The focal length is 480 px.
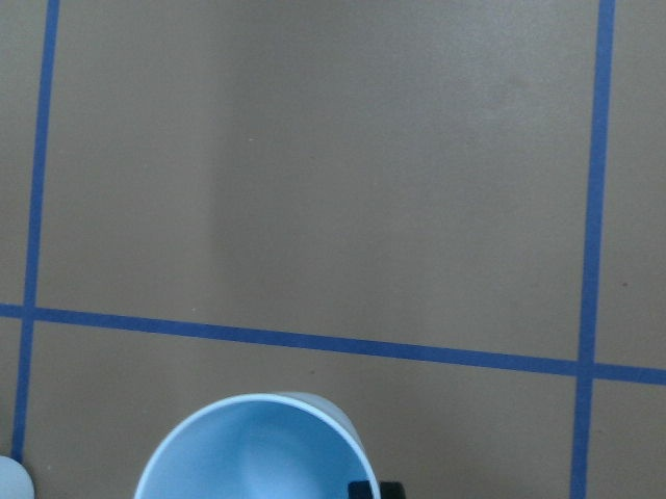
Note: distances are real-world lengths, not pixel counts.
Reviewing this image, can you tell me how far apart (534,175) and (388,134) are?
0.100 m

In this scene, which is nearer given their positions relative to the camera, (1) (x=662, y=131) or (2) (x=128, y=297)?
(1) (x=662, y=131)

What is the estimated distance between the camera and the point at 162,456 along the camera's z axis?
0.182 metres

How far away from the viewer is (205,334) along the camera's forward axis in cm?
34.2

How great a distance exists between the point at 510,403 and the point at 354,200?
0.556ft

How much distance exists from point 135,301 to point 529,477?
0.294 meters

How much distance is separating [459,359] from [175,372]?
19.9 centimetres

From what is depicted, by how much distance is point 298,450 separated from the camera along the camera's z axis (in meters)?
0.226

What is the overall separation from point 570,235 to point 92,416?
35.8cm

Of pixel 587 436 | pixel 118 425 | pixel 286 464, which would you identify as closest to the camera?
pixel 286 464

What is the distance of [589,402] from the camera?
307 mm

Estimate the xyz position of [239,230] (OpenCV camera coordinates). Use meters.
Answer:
(-0.066, -0.012, 0.341)

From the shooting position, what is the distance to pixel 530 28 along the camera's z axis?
319 mm

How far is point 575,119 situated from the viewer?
0.314 m

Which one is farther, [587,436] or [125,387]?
[125,387]

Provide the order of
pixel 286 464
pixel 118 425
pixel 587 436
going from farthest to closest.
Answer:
pixel 118 425 > pixel 587 436 > pixel 286 464

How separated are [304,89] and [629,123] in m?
0.216

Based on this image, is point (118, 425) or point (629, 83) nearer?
point (629, 83)

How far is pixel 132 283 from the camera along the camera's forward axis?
1.147 feet

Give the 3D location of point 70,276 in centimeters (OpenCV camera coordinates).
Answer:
(-19.5, 2.1, 35.6)

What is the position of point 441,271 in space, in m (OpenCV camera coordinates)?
(0.073, 0.016, 0.322)

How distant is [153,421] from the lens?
0.344 m

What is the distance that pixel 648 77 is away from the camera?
30.9cm
